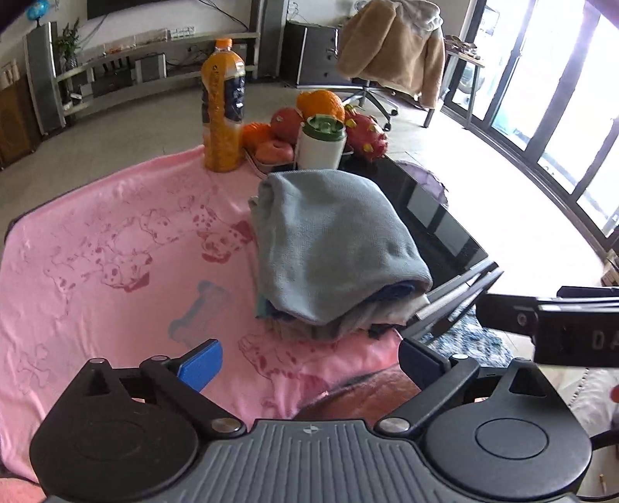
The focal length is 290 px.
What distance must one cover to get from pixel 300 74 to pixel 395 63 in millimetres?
966

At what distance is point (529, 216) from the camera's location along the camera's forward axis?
1406mm

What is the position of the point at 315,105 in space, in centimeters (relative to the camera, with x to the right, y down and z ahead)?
(0.5, -34.8, 52.7)

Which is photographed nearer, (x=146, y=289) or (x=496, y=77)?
(x=146, y=289)

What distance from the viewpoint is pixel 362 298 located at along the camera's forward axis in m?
0.321

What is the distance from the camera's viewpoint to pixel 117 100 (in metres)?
1.545

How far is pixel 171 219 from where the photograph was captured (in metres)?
0.483

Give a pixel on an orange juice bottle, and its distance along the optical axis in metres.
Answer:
(223,105), 0.454 metres

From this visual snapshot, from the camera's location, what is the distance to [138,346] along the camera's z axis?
337 mm

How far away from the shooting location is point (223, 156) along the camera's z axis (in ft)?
1.782

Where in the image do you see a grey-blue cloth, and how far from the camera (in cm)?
(329, 240), 34.8 cm

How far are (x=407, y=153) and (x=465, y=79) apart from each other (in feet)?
5.351

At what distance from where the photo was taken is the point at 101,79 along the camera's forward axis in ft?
4.398

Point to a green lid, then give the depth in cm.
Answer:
(324,127), 47.6 cm

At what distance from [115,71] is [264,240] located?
89.19 inches

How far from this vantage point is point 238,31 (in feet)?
5.395

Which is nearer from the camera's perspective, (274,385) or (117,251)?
(274,385)

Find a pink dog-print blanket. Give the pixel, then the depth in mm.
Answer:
[116, 248], 427 mm

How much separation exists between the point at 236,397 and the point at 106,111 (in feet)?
7.992

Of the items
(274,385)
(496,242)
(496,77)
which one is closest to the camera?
(274,385)

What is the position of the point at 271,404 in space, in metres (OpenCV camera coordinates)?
(-0.049, 0.154, 0.310)
